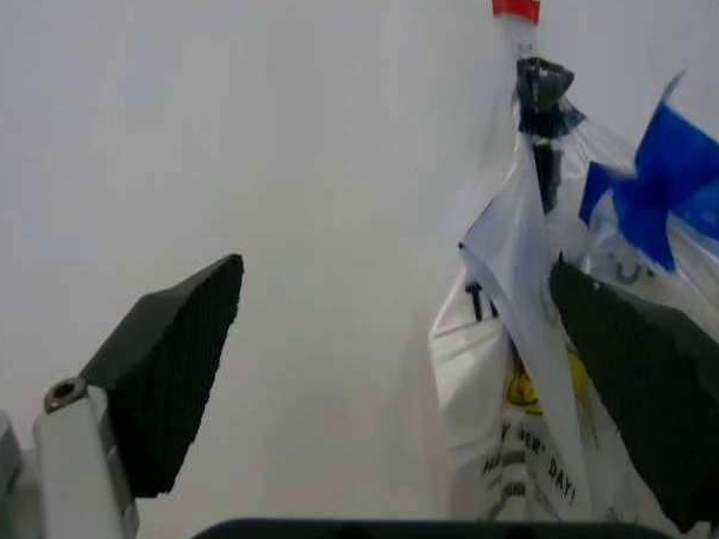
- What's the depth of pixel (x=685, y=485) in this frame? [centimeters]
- Approximately 7.5 cm.
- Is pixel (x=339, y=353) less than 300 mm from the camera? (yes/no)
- No.
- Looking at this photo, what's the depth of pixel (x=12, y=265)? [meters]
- Approximately 0.376 m.
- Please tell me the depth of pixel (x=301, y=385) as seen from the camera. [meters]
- Approximately 0.431 m.
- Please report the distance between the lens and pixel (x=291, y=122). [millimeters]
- Approximately 413 mm.
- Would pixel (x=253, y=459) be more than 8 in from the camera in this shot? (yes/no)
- Yes.
